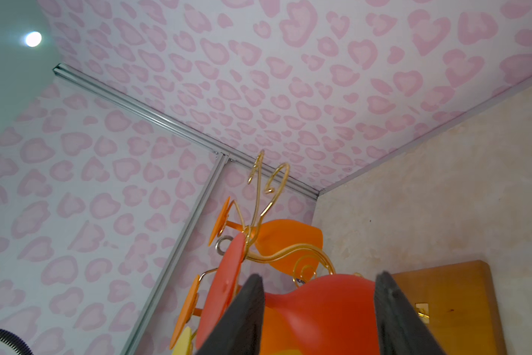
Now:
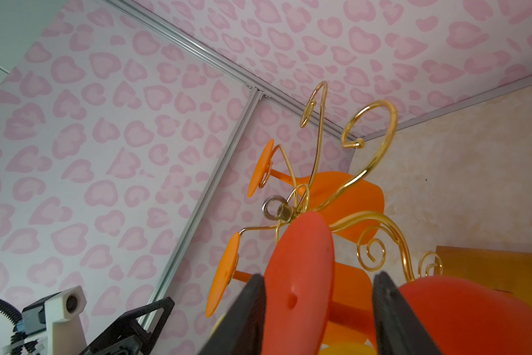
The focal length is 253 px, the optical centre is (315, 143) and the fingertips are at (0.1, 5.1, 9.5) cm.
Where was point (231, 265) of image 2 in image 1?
[186, 313]
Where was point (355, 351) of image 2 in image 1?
out of view
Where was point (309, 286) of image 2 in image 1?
[232, 276]
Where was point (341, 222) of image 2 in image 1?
[278, 253]
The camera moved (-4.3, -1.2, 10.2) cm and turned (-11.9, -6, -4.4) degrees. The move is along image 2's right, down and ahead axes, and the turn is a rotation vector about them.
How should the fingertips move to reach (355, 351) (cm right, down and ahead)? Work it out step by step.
Match in image 1: out of view, so can't triangulate
Estimated depth ~ 20.6 cm
Right of the camera ~ 3.2 cm
Down from the camera ~ 15.8 cm
From the fingertips = (right, down, depth) - fingertips = (3.2, 15.8, 20.6) - (0.1, 5.1, 9.5) = (3.1, 10.7, 11.1) cm
Would the fingertips close on that exact spot? no
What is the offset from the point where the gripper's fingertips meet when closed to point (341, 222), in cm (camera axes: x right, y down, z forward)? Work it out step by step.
Match in image 1: (278, 253)
Lens distortion: small
With the camera's turn undone = (278, 253) rotated by (11.9, 6, 4.4) degrees = (301, 192)
Shift in x = 301 - 341 = -40 px
Pixels from centre = 301 - 315 = -14 px
Depth = (focal length * move right - pixels from centre * move ahead) / shift = (253 * (-4.3) - (-14) * 10.2) / (-40) = (-1087.9 - (-142.8)) / (-40) = -945.1 / (-40) = 23.6 cm
Right of the camera ~ 2.5 cm
Down from the camera ~ 6.9 cm
From the fingertips = (right, down, depth) - fingertips = (2.5, 6.9, 23.6) - (0.1, 5.1, 9.5) = (2.4, 1.8, 14.1) cm
Would the fingertips close on that exact spot? no
